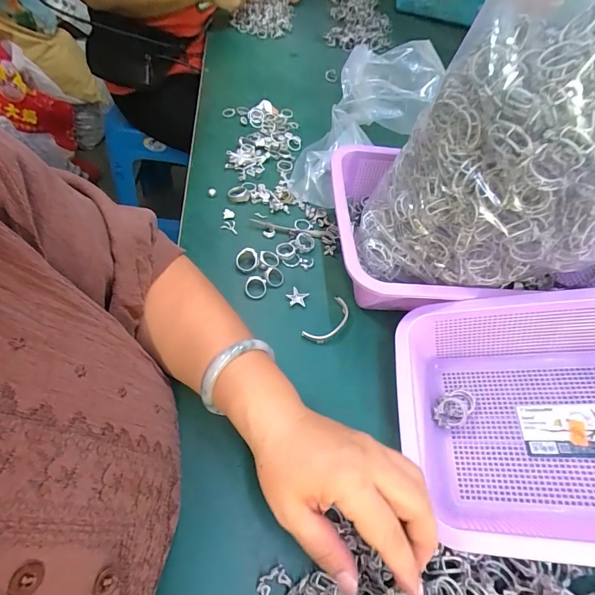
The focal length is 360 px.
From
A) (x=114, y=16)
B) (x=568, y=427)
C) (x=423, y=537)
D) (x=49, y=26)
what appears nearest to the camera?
(x=423, y=537)

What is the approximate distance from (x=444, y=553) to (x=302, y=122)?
604 millimetres

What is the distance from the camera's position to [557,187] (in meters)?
0.241

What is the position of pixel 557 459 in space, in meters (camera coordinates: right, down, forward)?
(0.217, 0.135, 0.304)

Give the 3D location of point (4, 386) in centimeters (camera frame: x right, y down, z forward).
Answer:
(-13.6, 4.1, 16.9)

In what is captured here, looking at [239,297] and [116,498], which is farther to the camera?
[239,297]

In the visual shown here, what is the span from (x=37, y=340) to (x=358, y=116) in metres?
0.537

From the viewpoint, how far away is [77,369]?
0.198m

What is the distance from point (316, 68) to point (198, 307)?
589mm

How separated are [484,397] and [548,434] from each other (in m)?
0.056

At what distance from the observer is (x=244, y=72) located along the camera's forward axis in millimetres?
642

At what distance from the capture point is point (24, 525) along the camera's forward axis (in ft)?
0.542

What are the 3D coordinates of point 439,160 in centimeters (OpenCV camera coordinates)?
(11.0, -10.6, 28.2)

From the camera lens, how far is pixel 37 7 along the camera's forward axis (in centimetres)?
114.8

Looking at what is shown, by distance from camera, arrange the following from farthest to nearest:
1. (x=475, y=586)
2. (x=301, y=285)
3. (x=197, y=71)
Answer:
1. (x=197, y=71)
2. (x=301, y=285)
3. (x=475, y=586)

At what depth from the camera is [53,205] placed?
213 millimetres

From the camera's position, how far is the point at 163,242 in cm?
32.2

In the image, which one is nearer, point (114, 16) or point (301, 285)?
point (301, 285)

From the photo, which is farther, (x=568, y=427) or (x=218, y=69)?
(x=218, y=69)

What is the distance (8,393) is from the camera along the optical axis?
17.0 centimetres

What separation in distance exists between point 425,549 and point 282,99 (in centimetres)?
64.1

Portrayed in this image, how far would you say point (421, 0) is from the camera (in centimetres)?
81.7

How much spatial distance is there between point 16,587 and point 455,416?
1.061 feet
